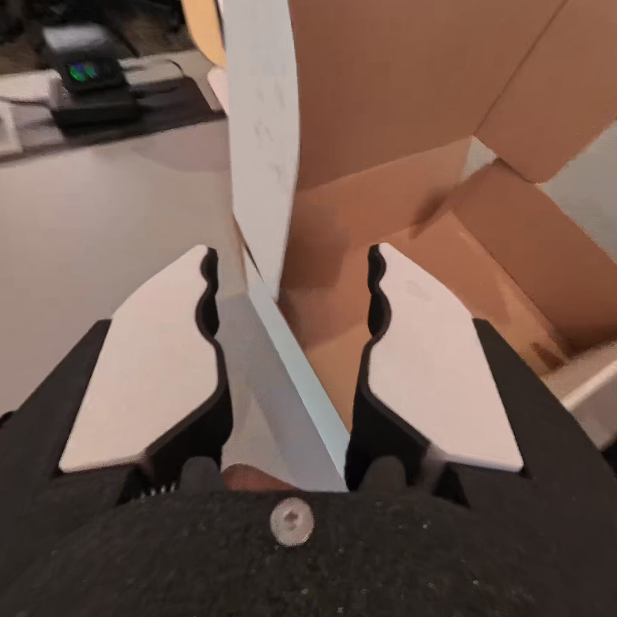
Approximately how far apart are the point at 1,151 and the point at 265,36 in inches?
18.96

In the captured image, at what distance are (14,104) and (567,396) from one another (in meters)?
0.715

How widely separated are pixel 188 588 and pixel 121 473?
23 mm

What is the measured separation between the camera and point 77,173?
1.393 feet

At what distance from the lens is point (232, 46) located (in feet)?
0.545

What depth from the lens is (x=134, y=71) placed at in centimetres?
51.5

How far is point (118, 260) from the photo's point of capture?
0.386 m

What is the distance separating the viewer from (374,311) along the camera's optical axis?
4.09 inches

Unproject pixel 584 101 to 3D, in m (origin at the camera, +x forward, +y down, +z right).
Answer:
(0.305, -0.186, 0.244)

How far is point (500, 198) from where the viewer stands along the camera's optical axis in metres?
0.417

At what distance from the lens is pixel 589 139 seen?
1.038ft

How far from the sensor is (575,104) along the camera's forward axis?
0.311 m

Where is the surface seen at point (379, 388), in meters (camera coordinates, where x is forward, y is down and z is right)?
(0.075, 0.015, 0.014)

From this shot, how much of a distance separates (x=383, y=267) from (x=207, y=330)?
0.184 ft

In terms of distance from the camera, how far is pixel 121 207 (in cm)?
41.4

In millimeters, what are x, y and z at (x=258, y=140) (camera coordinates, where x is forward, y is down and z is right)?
(181, -91, -27)

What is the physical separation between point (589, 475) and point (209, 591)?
6.1 cm
